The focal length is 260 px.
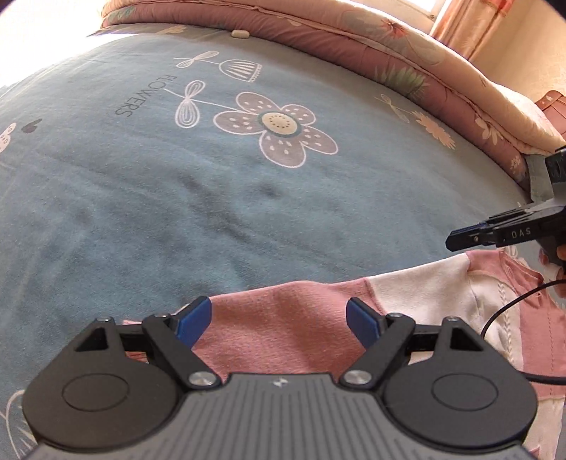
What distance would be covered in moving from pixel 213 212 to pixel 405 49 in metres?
0.715

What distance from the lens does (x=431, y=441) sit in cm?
3.5

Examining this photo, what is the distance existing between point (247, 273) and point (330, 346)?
0.096 meters

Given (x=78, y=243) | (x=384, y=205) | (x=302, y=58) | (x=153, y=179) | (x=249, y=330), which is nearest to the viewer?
(x=249, y=330)

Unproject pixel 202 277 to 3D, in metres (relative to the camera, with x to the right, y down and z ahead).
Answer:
(-0.063, 0.031, 0.207)

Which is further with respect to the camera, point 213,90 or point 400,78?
point 400,78

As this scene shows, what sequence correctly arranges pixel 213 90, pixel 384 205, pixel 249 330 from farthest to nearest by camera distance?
pixel 213 90 → pixel 384 205 → pixel 249 330

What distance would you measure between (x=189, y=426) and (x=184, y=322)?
7.2cm

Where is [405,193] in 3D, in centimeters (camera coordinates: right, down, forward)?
(17.9, -6.6, 34.6)

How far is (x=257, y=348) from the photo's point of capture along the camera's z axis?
0.514 ft

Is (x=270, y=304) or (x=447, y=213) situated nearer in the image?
(x=270, y=304)

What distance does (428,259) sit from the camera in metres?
0.289

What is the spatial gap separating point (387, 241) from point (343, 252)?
0.218 ft

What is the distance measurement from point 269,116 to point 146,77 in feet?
0.754

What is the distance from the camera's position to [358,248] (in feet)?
0.874

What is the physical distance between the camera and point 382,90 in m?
0.600

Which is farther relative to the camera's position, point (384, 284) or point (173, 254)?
point (384, 284)

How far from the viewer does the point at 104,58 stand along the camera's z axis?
1.184 ft

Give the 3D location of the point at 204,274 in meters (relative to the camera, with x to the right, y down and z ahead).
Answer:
(-0.062, 0.029, 0.208)

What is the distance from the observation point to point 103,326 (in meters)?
0.078

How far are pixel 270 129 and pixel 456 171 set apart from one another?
41.9 cm

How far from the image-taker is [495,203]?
0.470 m

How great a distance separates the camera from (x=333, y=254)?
0.833 feet
